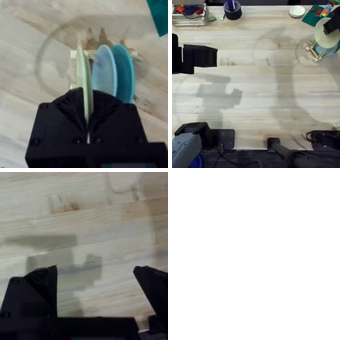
Prompt: Who's farther from the camera here, the spot at (47, 235) or the spot at (157, 252)?
Response: the spot at (157, 252)

Prompt: More than 23 inches between the camera and the spot at (62, 280)? True or false?
Response: false

Prompt: What depth does the camera see the spot at (97, 203) at? (in inches)
Response: about 18 inches

